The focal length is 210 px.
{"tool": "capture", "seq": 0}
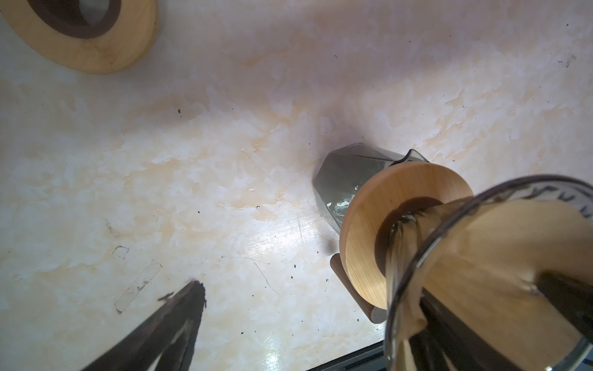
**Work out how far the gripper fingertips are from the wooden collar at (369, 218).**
2.5 inches

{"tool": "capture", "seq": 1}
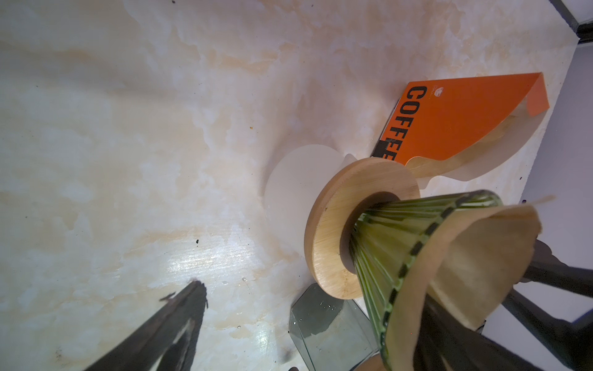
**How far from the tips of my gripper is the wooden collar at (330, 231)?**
1.7 inches

